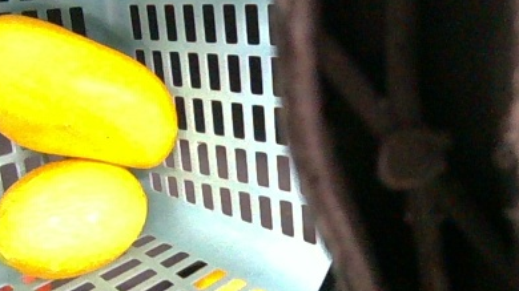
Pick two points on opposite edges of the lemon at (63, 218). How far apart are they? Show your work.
True span ≈ 5.9 cm
Edges: (32, 171), (97, 268)
Span in the image = √((97 - 32)² + (268 - 171)²) = 117 px
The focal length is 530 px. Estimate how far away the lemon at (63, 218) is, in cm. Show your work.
Distance = focal length × true span / span in the image = 530 × 5.9 / 117 = 26.7 cm
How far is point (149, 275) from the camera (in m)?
0.288
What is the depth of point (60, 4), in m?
0.292
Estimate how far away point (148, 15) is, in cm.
30.0
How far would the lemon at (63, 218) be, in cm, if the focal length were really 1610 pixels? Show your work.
Distance = focal length × true span / span in the image = 1610 × 5.9 / 117 = 81.2 cm
